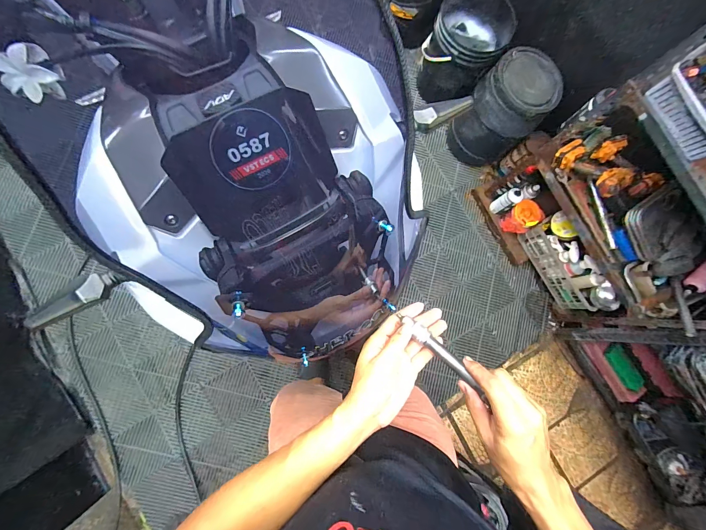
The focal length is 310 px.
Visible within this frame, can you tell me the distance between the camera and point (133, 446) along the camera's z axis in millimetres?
1187

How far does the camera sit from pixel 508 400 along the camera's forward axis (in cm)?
32.3

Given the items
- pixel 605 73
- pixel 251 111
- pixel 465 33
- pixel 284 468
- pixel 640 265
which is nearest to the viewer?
pixel 251 111

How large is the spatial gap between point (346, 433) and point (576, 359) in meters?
1.430

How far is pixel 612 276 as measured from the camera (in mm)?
1050

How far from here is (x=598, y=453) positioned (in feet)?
4.488

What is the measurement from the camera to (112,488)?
3.729 feet

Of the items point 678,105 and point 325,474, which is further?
point 678,105

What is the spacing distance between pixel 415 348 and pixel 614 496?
1601 millimetres

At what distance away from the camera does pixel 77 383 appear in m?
1.184

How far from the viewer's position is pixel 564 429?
135.6 cm

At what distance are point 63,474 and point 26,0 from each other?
135.7 cm

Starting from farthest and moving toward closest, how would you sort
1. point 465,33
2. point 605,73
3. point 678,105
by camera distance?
point 465,33 → point 605,73 → point 678,105

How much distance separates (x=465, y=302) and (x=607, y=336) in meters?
0.535

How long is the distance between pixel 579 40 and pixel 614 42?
0.121m

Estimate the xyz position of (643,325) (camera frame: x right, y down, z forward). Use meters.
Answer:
(1.023, 0.214, 1.093)

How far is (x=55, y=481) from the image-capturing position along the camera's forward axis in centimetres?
99.3

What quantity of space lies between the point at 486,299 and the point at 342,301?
3.895ft

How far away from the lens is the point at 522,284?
56.37 inches

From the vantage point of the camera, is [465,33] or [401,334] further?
[465,33]

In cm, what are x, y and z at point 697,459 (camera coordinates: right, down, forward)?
(121.6, 68.6, 109.4)

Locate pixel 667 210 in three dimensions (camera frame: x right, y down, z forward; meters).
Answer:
(1.001, -0.174, 0.988)

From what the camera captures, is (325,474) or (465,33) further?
(465,33)
